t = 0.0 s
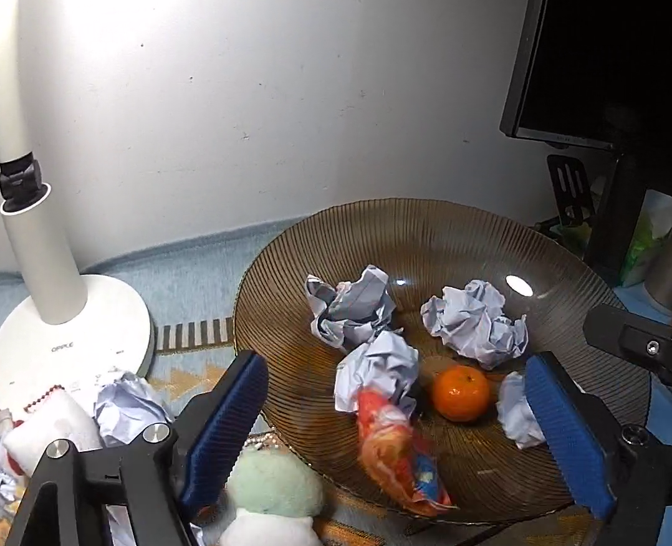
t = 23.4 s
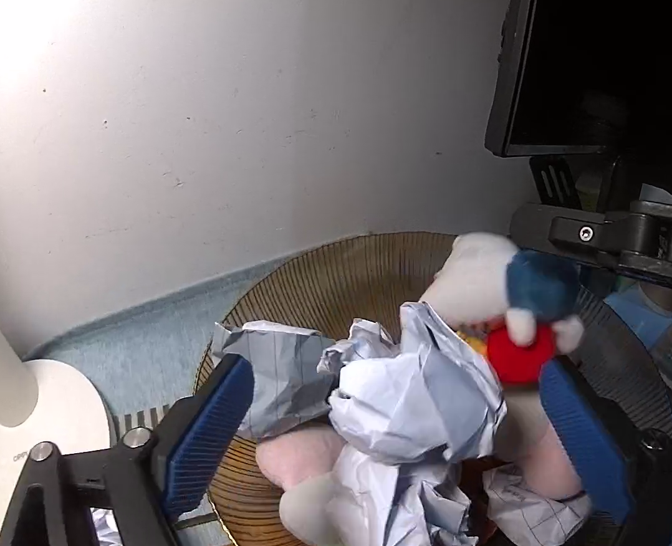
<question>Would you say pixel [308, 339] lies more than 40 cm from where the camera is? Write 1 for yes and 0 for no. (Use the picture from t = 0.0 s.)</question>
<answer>0</answer>
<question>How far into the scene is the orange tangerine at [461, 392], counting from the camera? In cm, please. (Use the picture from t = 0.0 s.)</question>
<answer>The depth is 22 cm.</answer>
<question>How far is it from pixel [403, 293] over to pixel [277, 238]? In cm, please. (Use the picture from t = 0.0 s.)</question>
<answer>I get 12 cm.</answer>
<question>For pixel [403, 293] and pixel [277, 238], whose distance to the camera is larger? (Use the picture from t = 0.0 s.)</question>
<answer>Pixel [403, 293].</answer>
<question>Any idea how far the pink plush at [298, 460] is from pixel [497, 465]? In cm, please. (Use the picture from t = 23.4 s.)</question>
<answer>It comes to 10 cm.</answer>
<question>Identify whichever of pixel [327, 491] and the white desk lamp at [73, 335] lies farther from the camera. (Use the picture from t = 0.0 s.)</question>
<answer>The white desk lamp at [73, 335] is further.</answer>
